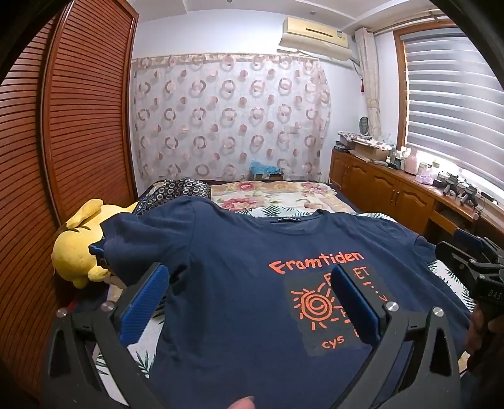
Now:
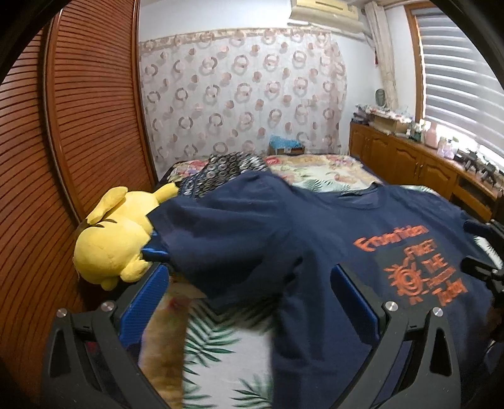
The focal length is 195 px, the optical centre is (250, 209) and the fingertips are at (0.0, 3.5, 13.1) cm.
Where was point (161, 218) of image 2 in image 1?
[109, 227]
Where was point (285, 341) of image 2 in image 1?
[164, 327]
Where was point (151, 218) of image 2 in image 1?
[103, 226]
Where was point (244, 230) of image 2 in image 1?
[153, 241]
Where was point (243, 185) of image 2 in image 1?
[174, 207]
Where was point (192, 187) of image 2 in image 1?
[142, 206]
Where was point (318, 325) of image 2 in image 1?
[197, 325]
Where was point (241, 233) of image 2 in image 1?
[151, 243]
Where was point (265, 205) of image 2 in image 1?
[181, 224]
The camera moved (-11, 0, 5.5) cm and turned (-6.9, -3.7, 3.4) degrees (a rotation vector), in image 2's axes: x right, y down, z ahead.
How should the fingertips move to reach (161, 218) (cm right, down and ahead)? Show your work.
In image 1: (109, 227)
Lens distortion: too large to triangulate
Estimated depth ≈ 23.2 cm
Right of the camera ≈ -11.5 cm
Down from the camera ≈ 1.2 cm
From the fingertips = (right, down, depth) − fingertips = (-11.5, 1.2, 23.2) − (0.0, 3.5, 13.1) = (-11.5, -2.3, 10.1) cm
Is that point where the fingertips would close? no
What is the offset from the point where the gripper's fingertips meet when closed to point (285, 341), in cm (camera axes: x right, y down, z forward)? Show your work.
In image 1: (164, 327)
Lens distortion: too large to triangulate
Estimated depth ≈ 14.3 cm
Right of the camera ≈ 3.2 cm
Down from the camera ≈ 11.9 cm
From the fingertips = (right, down, depth) − fingertips = (3.2, 11.9, 14.3) − (0.0, 3.5, 13.1) = (3.2, 8.4, 1.2) cm
Is that point where the fingertips would close? no
